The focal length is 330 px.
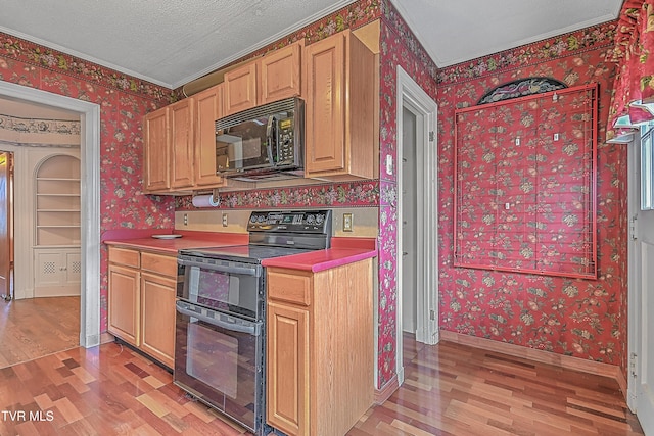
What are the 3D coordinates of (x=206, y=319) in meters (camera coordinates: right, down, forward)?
(-0.69, 0.58, 1.87)

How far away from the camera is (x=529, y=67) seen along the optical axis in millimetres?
2580

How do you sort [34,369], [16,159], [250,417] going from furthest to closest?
[16,159] > [34,369] > [250,417]

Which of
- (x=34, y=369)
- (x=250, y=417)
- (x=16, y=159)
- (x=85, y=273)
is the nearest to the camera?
(x=250, y=417)

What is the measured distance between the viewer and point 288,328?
1.58 m

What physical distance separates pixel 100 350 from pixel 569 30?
4502mm

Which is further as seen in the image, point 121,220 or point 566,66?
point 121,220

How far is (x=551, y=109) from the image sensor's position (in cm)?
248

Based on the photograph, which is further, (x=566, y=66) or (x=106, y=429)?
(x=566, y=66)

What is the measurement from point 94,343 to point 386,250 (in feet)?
8.94

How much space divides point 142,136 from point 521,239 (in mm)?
3663

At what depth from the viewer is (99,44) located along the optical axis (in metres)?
2.68

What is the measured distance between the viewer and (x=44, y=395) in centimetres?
206

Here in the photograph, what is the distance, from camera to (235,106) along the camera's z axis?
234cm

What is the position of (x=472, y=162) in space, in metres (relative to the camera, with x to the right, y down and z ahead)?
(1.27, -0.48, 2.83)

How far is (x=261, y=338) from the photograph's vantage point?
1.64 m

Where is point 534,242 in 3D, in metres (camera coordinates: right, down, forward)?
(1.63, 0.19, 2.55)

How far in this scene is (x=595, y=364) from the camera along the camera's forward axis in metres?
2.34

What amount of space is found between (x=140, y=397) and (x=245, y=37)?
2.68 m

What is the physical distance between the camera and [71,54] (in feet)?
9.21

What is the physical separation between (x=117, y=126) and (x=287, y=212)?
2.04 m

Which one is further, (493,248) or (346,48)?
(493,248)

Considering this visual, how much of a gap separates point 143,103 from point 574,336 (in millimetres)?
4339
